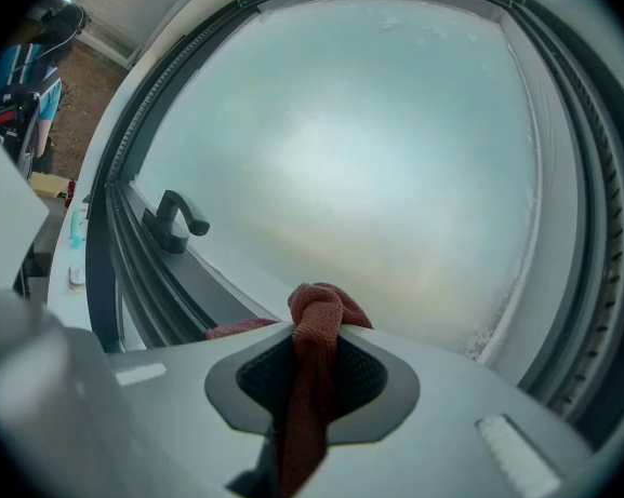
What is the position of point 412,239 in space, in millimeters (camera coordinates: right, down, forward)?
(78, -7, 114)

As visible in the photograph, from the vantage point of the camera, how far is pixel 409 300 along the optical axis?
0.372 ft

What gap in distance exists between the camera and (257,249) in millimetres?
155

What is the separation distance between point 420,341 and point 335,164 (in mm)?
168

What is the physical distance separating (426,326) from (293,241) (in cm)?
13.3

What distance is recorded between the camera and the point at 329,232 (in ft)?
0.44

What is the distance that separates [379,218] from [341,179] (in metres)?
0.05

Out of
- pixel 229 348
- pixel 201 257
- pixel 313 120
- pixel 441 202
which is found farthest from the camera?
pixel 201 257

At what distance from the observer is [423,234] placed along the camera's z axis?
0.11 m

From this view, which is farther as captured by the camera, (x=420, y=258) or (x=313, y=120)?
(x=313, y=120)

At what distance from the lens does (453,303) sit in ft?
0.33

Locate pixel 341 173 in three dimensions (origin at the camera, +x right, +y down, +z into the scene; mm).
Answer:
(25, -66, 133)

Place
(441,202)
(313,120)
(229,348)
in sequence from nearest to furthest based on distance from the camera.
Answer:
1. (229,348)
2. (441,202)
3. (313,120)

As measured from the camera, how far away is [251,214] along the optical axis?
0.16 m

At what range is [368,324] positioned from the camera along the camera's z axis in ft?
0.33

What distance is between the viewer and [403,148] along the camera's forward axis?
0.12 meters

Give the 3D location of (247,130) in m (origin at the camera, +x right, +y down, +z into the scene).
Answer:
(-0.083, -0.149, 0.171)

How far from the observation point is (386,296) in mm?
119

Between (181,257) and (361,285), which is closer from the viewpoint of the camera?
(361,285)

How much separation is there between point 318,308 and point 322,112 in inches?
7.26

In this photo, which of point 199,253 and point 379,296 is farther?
point 199,253

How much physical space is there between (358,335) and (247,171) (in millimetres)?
185

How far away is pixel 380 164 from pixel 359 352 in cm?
13.8
